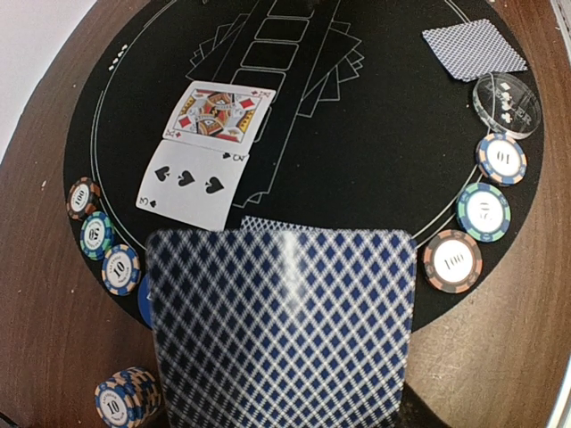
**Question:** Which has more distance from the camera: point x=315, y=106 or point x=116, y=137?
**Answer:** point x=116, y=137

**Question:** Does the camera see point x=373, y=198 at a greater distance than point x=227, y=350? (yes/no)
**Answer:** yes

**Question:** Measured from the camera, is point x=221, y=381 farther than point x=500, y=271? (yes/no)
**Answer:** no

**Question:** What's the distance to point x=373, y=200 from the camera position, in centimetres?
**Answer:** 19.0 centimetres

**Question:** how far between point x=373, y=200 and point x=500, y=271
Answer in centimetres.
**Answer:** 10.1 centimetres

